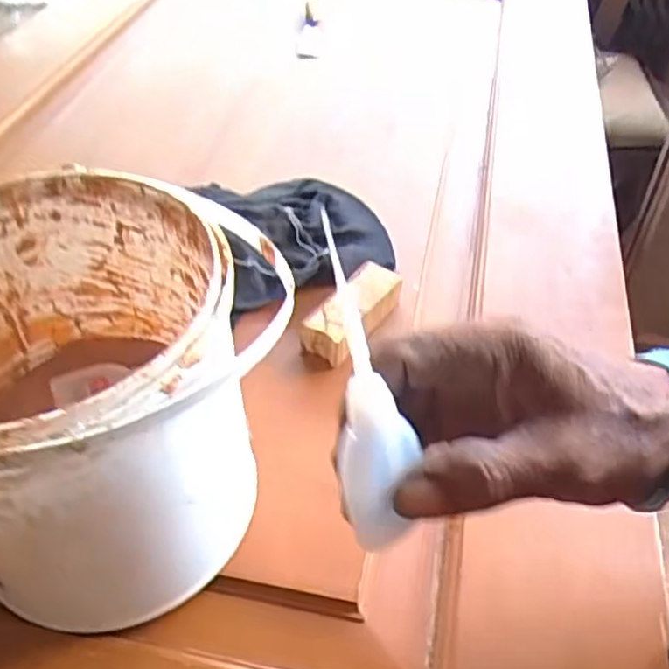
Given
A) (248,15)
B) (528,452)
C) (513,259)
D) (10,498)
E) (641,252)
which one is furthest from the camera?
(641,252)

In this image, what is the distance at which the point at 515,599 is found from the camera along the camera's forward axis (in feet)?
1.339

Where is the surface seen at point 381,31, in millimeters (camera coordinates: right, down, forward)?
(80, -517, 1140)

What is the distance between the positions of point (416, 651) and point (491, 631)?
0.147 ft

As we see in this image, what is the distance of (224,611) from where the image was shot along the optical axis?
0.412 metres

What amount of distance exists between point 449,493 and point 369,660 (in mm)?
199

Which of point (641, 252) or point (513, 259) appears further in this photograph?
point (641, 252)

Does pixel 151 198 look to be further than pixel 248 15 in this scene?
No

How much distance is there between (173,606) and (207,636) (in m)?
0.027

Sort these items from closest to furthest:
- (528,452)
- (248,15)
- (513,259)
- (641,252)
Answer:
1. (528,452)
2. (513,259)
3. (248,15)
4. (641,252)

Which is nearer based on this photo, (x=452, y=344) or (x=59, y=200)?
(x=452, y=344)

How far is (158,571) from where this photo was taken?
0.376 metres

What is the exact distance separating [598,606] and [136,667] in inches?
10.50

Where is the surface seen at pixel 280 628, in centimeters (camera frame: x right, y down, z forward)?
(-3.2, 17.3, 41.0)

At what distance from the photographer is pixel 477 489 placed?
0.804 feet

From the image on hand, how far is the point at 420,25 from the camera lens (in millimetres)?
1139

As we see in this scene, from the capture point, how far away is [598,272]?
618 millimetres

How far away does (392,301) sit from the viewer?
1.836 ft

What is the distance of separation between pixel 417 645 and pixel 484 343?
0.747ft

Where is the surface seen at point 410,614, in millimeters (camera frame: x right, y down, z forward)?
(45, 166, 411)

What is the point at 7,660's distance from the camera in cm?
38.2

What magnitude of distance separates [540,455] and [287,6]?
3.523 ft

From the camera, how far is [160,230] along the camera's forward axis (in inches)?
15.42
